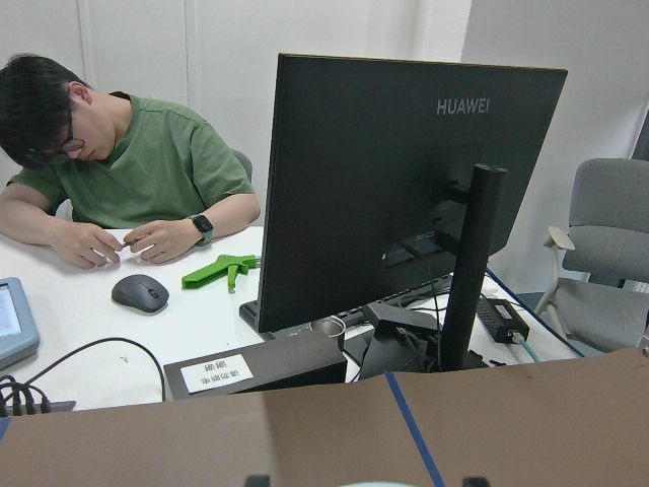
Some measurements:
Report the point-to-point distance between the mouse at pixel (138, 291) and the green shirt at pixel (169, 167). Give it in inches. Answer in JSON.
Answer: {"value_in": 18.0}
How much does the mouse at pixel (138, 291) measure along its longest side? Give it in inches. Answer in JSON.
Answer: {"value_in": 3.8}
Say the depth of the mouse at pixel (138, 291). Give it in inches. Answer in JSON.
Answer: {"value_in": 32.1}
